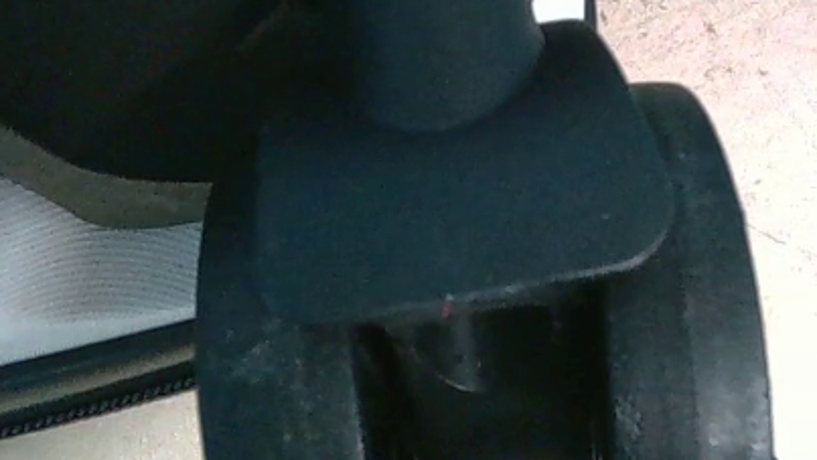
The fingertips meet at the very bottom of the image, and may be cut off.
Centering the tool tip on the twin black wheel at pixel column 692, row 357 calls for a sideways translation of 1.4cm to the right.
